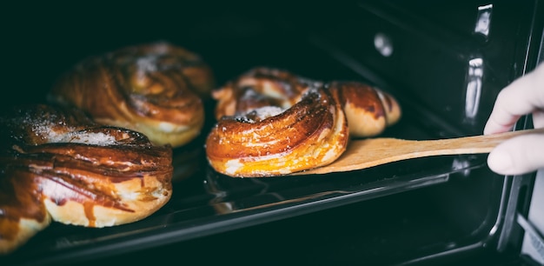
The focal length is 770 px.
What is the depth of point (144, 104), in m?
0.583
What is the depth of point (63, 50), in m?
0.678
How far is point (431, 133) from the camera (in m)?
0.588
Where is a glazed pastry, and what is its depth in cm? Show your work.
Pixel: (291, 122)
Endpoints: (208, 136), (397, 104)
Apparent span = √((397 - 208)² + (136 - 104)²) = 192 px
True span ≈ 13.5 cm
Distance = focal length × true span / apparent span = 770 × 13.5 / 192 = 54.1 cm
